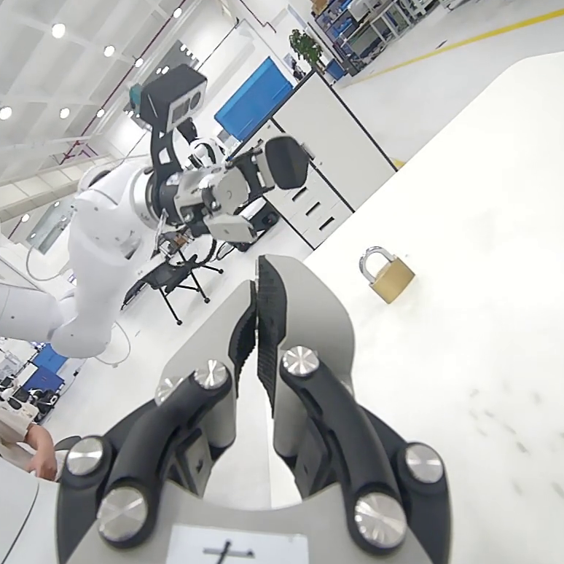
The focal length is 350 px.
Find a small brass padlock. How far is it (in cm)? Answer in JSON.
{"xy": [394, 276], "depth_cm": 37.6}
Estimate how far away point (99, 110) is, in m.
5.510
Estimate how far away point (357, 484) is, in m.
0.061
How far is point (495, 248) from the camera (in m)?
0.310
